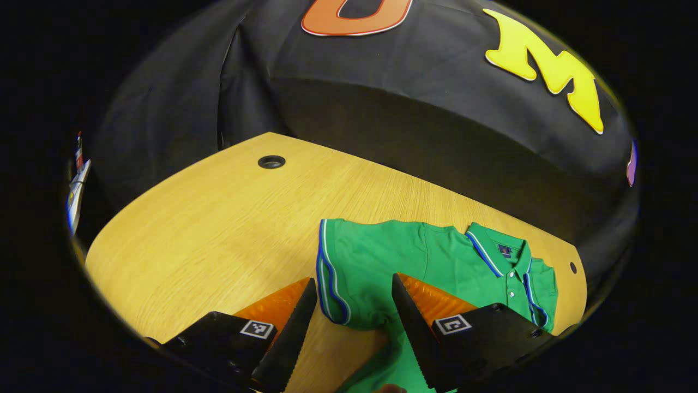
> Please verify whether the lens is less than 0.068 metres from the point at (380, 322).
No
